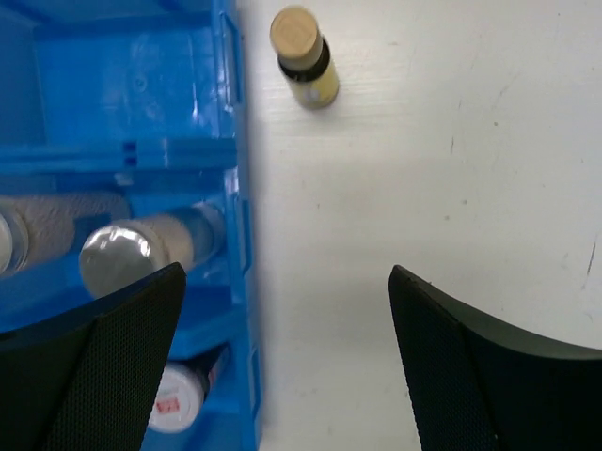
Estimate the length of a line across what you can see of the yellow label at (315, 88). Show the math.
Physical span ~ 3.8 cm
Edge pixels: (296, 99), (337, 78)
Span in pixels = sqrt((337 - 296)**2 + (99 - 78)**2) = 46 px
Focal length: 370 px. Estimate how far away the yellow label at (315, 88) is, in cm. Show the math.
Depth = focal length * physical span / span in pixels = 370 * 3.8 / 46 = 30.6 cm
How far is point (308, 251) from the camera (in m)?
0.38
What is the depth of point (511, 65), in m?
0.33
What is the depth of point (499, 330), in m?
0.08
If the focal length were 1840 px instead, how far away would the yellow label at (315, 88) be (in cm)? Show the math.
Depth = focal length * physical span / span in pixels = 1840 * 3.8 / 46 = 152.0 cm
